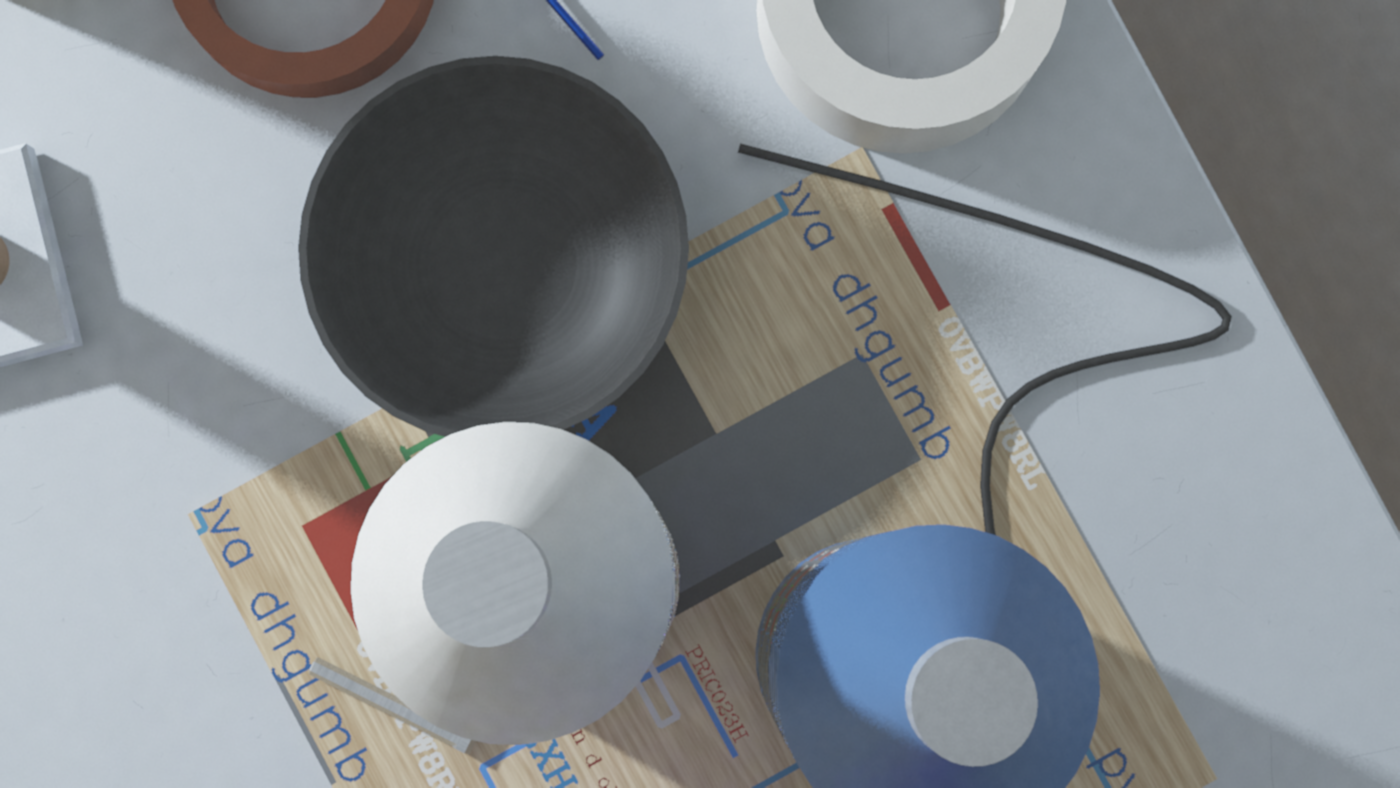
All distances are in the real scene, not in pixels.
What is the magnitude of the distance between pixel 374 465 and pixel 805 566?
0.603 feet

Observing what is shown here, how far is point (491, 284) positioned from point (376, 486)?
88mm

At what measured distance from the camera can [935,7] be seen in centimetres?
86.0

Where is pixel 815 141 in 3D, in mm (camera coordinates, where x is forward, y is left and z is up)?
(855, -44, 97)

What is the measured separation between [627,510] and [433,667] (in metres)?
0.07

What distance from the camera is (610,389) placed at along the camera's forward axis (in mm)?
811

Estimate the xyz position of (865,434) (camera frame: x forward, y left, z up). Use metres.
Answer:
(0.845, -0.063, -0.015)

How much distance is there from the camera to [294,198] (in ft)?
2.80

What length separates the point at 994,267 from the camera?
2.794ft

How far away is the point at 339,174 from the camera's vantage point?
81.9 cm

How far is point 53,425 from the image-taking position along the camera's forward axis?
0.85 m

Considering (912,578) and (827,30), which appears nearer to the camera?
(912,578)

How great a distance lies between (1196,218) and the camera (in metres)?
0.85

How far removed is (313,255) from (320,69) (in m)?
0.07

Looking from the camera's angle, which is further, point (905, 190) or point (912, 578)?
point (905, 190)

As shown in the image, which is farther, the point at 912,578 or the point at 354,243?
the point at 354,243

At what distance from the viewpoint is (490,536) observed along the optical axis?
1.744 ft

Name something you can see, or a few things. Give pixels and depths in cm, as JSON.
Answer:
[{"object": "hex key", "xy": [383, 702], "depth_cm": 83.0}]
